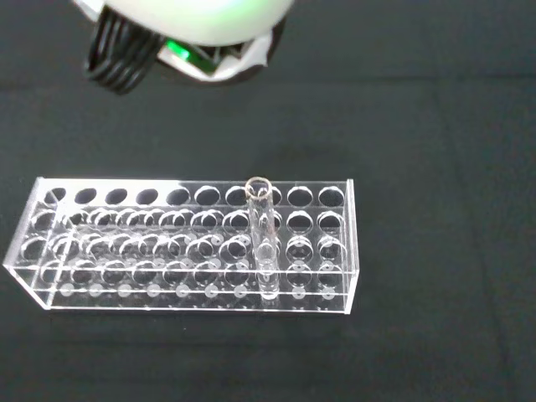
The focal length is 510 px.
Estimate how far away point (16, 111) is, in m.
0.557
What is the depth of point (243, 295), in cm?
41.6
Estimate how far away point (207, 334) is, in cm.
40.1
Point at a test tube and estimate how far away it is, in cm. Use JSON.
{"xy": [260, 192], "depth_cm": 30.6}
